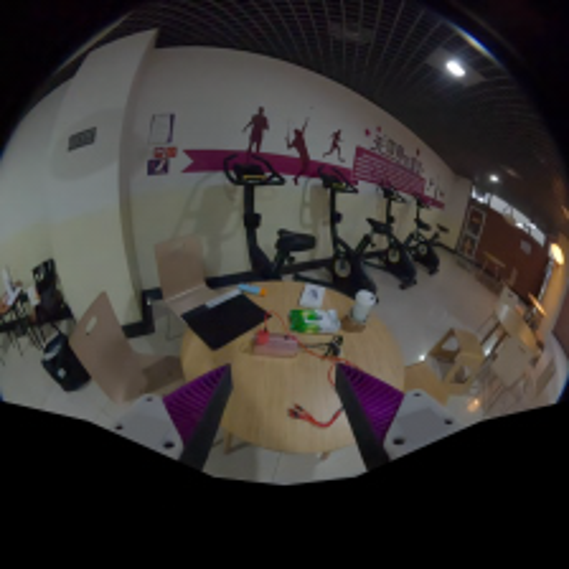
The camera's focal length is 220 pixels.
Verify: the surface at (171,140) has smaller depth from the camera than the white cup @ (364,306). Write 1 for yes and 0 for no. 0
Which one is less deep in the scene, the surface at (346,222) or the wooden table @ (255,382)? the wooden table @ (255,382)
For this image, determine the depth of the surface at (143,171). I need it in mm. approximately 1454 millimeters
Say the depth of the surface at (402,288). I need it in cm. approximately 307.9 centimeters
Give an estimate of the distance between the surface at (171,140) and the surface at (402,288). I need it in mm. approximately 3500 millimeters
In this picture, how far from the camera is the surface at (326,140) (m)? approximately 2.273 meters
